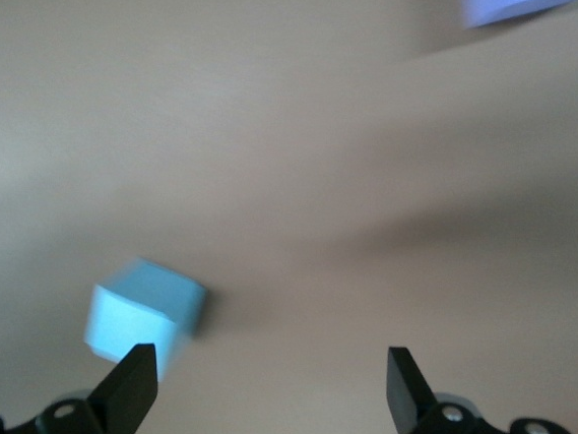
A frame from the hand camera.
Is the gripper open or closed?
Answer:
The gripper is open.
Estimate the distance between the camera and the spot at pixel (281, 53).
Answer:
Roughly 28.9 cm.
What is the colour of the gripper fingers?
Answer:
Black
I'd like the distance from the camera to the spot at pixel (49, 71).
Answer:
Roughly 32.8 cm.
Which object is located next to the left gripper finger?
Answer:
A light blue block is next to the left gripper finger.
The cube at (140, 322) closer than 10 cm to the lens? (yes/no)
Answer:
No.
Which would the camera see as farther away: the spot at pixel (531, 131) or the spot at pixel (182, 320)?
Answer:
The spot at pixel (182, 320).
